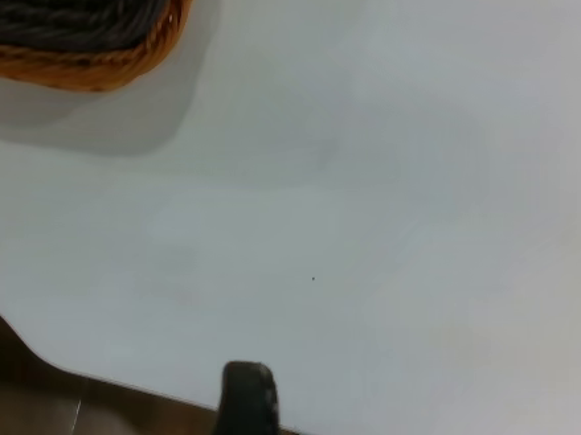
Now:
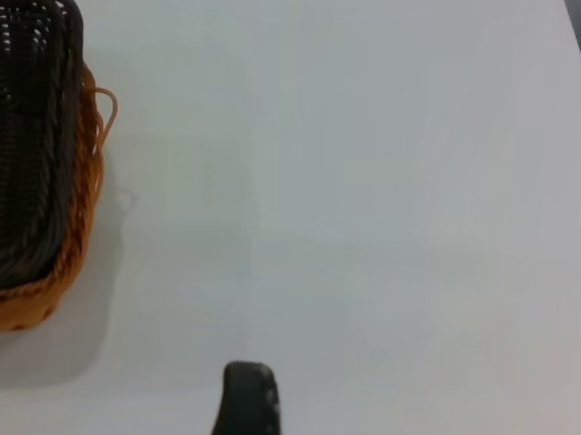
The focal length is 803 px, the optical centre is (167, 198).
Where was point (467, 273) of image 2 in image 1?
out of view
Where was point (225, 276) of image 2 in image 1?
[331, 68]
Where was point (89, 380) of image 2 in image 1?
[165, 156]
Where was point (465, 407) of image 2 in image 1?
[564, 253]
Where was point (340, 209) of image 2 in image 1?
[481, 8]
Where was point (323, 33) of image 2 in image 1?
out of view
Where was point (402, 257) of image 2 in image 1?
[539, 76]
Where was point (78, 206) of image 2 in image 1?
out of view
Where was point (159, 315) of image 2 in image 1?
[250, 99]
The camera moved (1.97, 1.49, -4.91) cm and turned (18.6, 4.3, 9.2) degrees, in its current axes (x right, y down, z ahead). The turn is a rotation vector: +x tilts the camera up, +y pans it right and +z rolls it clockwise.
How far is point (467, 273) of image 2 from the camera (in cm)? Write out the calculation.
In image 1: out of view, so can't triangulate
Estimated depth ≈ 51.1 cm
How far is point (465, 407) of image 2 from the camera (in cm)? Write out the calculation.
In image 1: (564, 253)
Lens distortion: small
With the camera's turn undone = (564, 253) rotated by (-18.6, -4.3, -9.2) degrees = (539, 459)
Shift in x = 539 - 465 = 74 px
Pixels from centre = 539 - 167 = 372 px
Depth = (focal length × move right - pixels from centre × move ahead) / shift = (803 × 1.97 - 372 × (-4.91)) / 74 = (1581.91 - (-1826.52)) / 74 = 3408.43 / 74 = 46.1 cm
